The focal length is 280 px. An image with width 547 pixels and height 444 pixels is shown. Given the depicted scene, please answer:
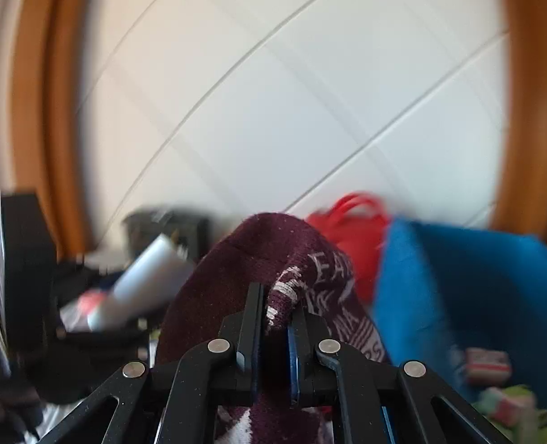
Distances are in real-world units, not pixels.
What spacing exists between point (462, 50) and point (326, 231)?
0.702m

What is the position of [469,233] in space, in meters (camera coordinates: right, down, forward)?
(0.462, 0.028, 0.535)

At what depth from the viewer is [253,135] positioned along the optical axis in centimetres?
77.9

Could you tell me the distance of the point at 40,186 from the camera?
801 mm

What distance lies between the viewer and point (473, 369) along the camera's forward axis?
41.1 cm

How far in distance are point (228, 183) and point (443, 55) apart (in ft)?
2.557

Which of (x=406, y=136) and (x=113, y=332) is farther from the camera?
(x=406, y=136)

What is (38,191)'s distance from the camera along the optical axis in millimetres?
811

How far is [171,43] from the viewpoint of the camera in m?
0.704

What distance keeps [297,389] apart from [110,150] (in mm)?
1048

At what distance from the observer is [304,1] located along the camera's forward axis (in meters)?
0.605

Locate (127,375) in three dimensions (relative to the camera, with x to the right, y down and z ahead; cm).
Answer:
(-4.1, 4.3, 6.1)

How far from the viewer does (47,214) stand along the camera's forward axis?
33.03 inches

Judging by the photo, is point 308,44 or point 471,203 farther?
point 471,203

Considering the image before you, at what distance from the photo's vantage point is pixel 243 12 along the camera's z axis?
643mm

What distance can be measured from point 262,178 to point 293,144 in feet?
0.455

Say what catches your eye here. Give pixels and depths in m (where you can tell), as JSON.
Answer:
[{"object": "maroon knit hat", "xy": [252, 267]}, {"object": "blue bin", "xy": [495, 299], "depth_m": 0.545}]

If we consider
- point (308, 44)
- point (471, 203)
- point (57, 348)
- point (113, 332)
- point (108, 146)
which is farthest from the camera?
point (108, 146)
